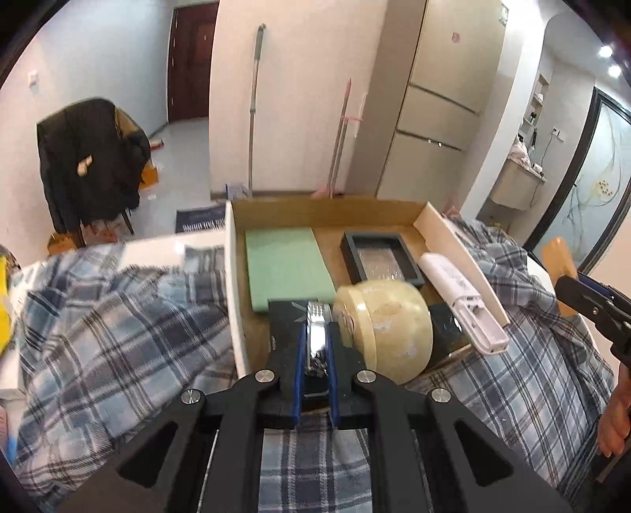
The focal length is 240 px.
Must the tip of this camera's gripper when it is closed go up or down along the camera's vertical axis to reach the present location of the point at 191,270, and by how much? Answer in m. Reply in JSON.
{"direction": "up", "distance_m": 0.032}

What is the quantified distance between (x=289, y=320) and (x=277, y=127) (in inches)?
56.28

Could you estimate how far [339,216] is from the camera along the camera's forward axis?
10.19 inches

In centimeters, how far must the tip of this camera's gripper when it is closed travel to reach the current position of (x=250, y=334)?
6.5

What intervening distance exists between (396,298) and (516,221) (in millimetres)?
2780

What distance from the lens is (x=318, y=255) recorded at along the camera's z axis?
230 millimetres

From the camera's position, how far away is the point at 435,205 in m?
1.356

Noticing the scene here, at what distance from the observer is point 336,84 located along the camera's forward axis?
1123mm

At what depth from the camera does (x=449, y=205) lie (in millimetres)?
1553

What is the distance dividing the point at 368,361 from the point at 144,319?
6.07 inches

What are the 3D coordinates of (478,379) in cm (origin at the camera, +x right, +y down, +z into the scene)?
(15.6, 10.8, 17.4)

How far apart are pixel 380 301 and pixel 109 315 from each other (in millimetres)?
191

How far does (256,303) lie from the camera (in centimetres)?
18.1

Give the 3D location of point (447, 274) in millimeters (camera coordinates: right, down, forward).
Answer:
(132, 8, 216)

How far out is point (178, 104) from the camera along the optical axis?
272.3 cm

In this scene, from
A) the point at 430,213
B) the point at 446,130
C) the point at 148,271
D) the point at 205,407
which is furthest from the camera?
the point at 446,130

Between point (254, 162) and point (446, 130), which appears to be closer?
point (446, 130)

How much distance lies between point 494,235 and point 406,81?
3.035 ft

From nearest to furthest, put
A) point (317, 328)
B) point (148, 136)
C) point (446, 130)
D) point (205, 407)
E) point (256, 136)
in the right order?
point (205, 407)
point (317, 328)
point (446, 130)
point (256, 136)
point (148, 136)

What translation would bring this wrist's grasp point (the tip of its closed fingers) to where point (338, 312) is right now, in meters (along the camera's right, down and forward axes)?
(0.015, -0.006, 0.017)

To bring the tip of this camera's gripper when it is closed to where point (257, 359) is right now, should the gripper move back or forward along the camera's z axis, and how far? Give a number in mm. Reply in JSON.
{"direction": "forward", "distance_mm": 28}

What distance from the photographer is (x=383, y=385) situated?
73 millimetres

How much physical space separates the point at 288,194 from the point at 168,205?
0.874 meters

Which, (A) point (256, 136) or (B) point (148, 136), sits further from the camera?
(B) point (148, 136)

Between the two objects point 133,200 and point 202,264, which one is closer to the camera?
point 202,264

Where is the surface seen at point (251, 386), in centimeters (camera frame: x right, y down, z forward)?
(-2.2, 4.0, 7.3)

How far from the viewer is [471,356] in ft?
0.630
